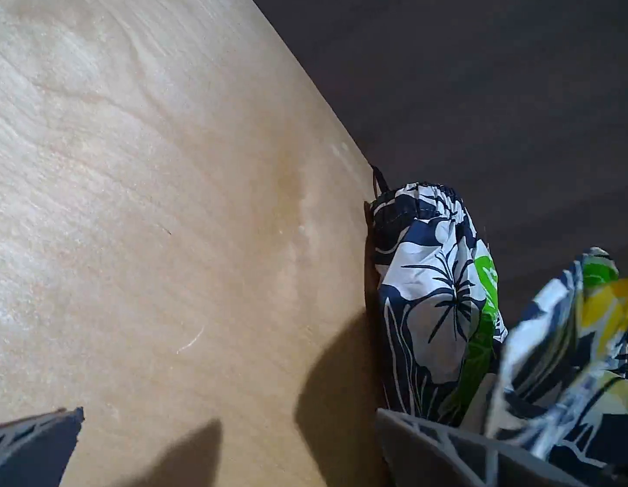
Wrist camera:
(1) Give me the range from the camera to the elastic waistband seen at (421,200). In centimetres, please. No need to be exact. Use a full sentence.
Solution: From the viewpoint of this photo, the elastic waistband seen at (421,200) is 34 cm away.
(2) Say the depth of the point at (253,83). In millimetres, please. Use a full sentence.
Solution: From the viewpoint of this photo, the point at (253,83) is 285 mm away.
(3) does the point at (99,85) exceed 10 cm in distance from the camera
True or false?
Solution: True
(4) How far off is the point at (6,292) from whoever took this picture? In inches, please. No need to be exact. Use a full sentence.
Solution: In this image, the depth of the point at (6,292) is roughly 4 in.
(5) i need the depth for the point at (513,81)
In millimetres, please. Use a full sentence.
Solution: The range from the camera to the point at (513,81) is 878 mm.
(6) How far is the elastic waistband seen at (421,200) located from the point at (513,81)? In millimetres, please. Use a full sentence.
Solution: In the real scene, the elastic waistband seen at (421,200) and the point at (513,81) are separated by 685 mm, point to point.
